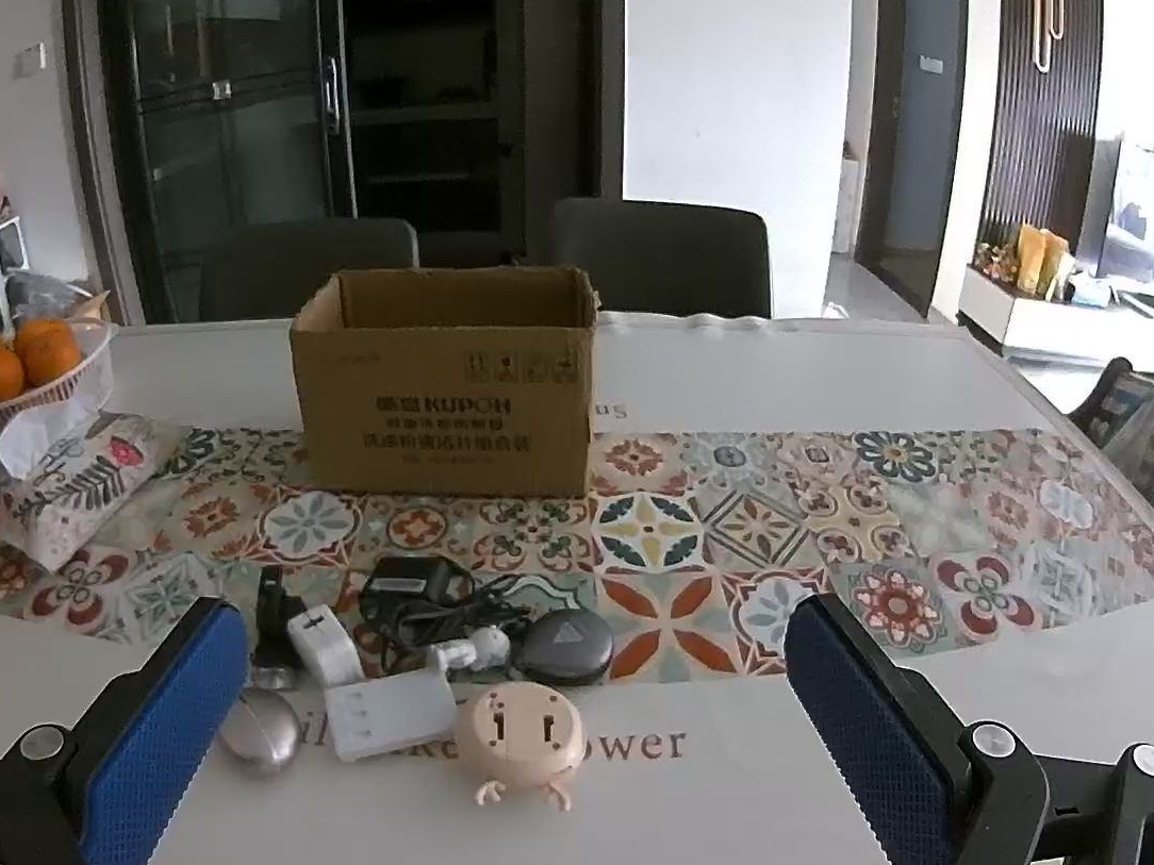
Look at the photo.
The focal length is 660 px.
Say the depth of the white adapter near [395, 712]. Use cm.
34.8 centimetres

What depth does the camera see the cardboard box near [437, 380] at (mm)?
490 millimetres

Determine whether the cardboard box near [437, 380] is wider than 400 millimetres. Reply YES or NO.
NO

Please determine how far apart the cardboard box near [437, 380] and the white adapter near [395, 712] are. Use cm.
24.4 centimetres

